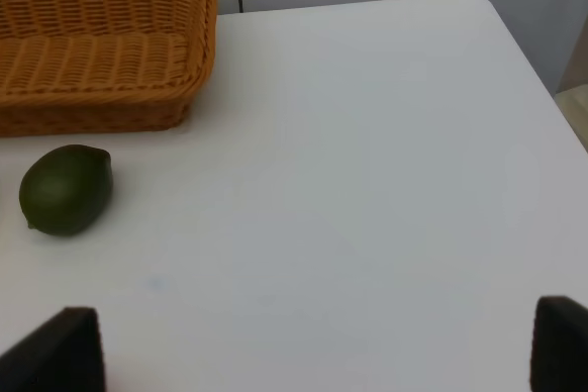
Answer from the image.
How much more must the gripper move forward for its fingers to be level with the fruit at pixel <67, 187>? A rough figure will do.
About 31 cm.

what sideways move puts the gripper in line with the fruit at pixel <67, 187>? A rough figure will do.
17 cm left.

